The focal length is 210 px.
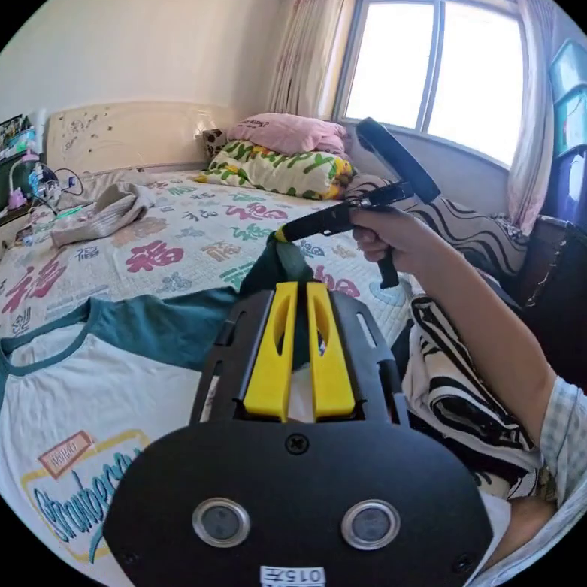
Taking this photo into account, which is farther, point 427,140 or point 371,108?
point 371,108

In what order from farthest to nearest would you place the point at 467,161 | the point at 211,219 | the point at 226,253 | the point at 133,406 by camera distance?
the point at 467,161, the point at 211,219, the point at 226,253, the point at 133,406

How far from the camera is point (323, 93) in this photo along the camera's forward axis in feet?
4.271

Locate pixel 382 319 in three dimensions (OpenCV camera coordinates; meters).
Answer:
(0.163, 0.049, 0.366)

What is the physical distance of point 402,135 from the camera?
1.137 metres

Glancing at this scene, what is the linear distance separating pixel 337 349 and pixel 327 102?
7.223ft

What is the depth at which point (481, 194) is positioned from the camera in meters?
0.911

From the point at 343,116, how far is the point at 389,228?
2.034 m

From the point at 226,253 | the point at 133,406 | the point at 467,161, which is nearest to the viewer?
the point at 133,406

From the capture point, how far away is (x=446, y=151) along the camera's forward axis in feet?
3.217

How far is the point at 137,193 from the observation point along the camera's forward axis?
52.0 cm

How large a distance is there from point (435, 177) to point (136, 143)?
2.361 m

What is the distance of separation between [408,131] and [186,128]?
6.309ft

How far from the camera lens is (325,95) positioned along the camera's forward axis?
4.368ft

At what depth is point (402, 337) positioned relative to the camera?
0.320 meters

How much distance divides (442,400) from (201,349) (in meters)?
0.285

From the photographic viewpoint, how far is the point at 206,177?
114.0cm

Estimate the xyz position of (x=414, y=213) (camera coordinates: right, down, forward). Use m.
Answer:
(0.659, -0.432, 0.981)

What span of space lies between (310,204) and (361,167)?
2.452ft

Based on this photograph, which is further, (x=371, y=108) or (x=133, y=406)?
(x=371, y=108)

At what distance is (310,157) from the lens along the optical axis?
109.2cm

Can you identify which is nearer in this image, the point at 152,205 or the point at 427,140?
the point at 152,205

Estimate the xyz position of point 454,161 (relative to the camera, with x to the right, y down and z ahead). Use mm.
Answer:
(1068, -859, 971)
